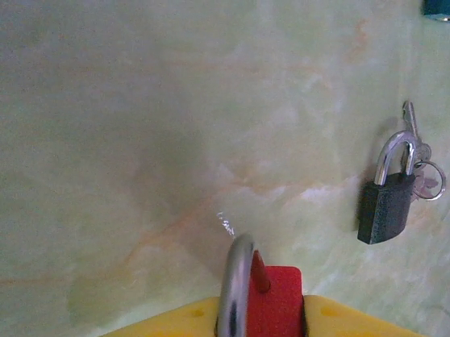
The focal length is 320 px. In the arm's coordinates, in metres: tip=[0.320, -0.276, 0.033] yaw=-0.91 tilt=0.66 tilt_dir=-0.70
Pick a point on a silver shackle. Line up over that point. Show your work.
Silver shackle: at (234, 290)
Going straight down, the gripper lands at: (226, 260)
Offset right in the picture ≈ -0.019 m, ignoring height (the point only appears right of the landing spot because of the viewpoint)
Offset up in the picture ≈ 0.020 m, ignoring height (the point only appears below the landing spot because of the viewpoint)
Picture right, in the arm's axes = (cos(yaw), sin(yaw)) = (cos(-0.91), sin(-0.91)) = (0.614, -0.790)
Picture up, in the arm's axes = (-sin(yaw), cos(yaw)) = (0.790, 0.614)
Move = offset right · picture right + offset up · picture up = -0.019 · (0.614, -0.790) + 0.020 · (0.790, 0.614) = (0.004, 0.027) m
Target = tip + move = (0.320, -0.276) + (0.004, 0.027) = (0.324, -0.249) m
Length of the move = √(0.004² + 0.027²) = 0.027 m
Already lined up (within 0.02 m)? 0.027 ≥ 0.02, so no
